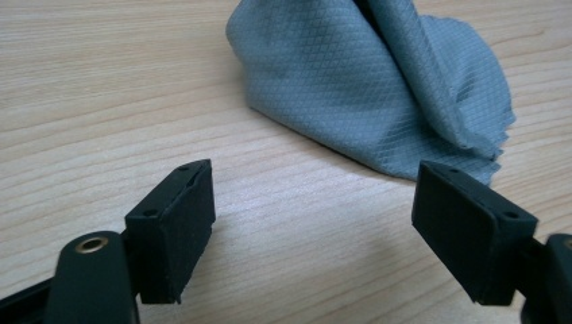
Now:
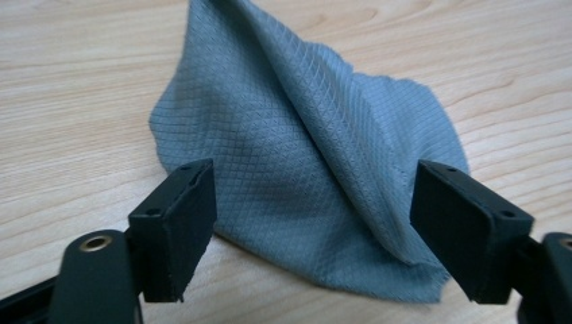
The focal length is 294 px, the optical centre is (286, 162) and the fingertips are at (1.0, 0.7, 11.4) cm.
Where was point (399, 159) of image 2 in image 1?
[447, 78]
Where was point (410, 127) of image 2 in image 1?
[455, 53]
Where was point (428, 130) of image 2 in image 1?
[472, 56]
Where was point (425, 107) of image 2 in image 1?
[468, 38]
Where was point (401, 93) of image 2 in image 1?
[444, 28]
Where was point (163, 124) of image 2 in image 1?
[244, 24]
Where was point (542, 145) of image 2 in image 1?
out of view
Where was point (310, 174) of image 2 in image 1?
[381, 65]
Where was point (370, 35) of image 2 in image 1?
out of view
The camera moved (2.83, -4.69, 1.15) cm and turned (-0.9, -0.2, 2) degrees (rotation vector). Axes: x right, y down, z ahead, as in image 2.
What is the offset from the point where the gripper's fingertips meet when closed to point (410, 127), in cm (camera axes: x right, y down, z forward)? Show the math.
Match in image 1: (455, 53)
Lens distortion: small
Corrected for the turn = (455, 53) rotated by (0.9, 0.2, -2) degrees = (453, 42)
Shift in y = 42 - 127 = -85 px
Pixels from centre = 42 - 162 = -120 px
Depth = (focal length * move down - pixels from centre * move ahead) / shift = (294 * (-4.69) - (-120) * 1.15) / (-85) = (-1378.86 - (-138)) / (-85) = -1240.86 / (-85) = 14.6 cm
Right of the camera = (x - centre x) * depth / focal length = (410 - 286) * 14.6 / 294 = 6.2 cm
Down from the camera = (y - centre y) * depth / focal length = (127 - 162) * 14.6 / 294 = -1.7 cm
From the fingertips = (right, down, depth) - fingertips = (6.2, -1.7, 14.6) - (1.0, 0.7, 11.4) = (5.2, -2.4, 3.2) cm
If I closed now, would that point be between the fingertips? no
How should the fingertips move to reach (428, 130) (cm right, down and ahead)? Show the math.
Match in image 1: (472, 56)
Lens distortion: small
Corrected for the turn = (472, 56) rotated by (0.9, 0.2, -2) degrees = (471, 44)
Shift in y = 44 - 130 = -86 px
Pixels from centre = 44 - 162 = -118 px
Depth = (focal length * move down - pixels from centre * move ahead) / shift = (294 * (-4.69) - (-118) * 1.15) / (-86) = (-1378.86 - (-135.7)) / (-86) = -1243.16 / (-86) = 14.5 cm
Right of the camera = (x - centre x) * depth / focal length = (428 - 286) * 14.5 / 294 = 7.0 cm
Down from the camera = (y - centre y) * depth / focal length = (130 - 162) * 14.5 / 294 = -1.6 cm
From the fingertips = (right, down, depth) - fingertips = (7.0, -1.6, 14.5) - (1.0, 0.7, 11.4) = (6.0, -2.3, 3.1) cm
If I closed now, would that point be between the fingertips? no
